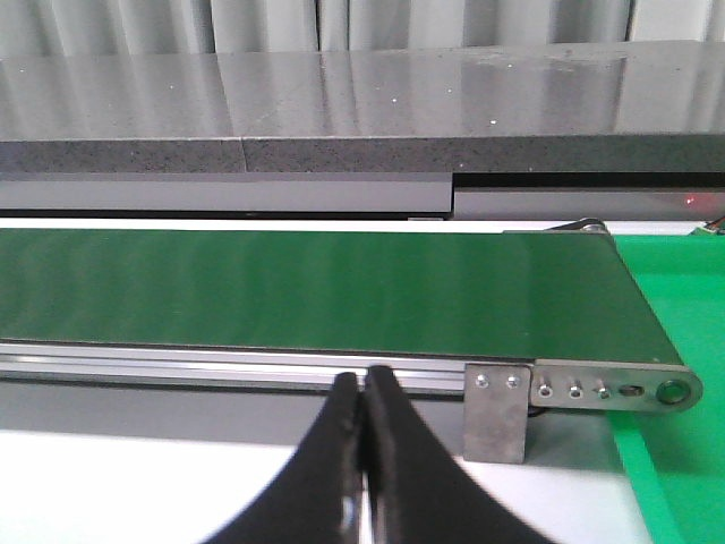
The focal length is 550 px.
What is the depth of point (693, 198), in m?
0.528
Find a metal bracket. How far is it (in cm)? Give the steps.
Location: (496, 388)
Endpoints: (465, 412), (527, 413)
Apparent size = √((527 - 465)² + (413 - 412)²) = 62 px
Actual size ≈ 3.2 cm
Distance from the camera = focal length × actual size / apparent size = 550 × 3.2 / 62 = 28.4 cm
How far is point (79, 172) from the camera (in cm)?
61.2
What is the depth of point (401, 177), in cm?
55.7
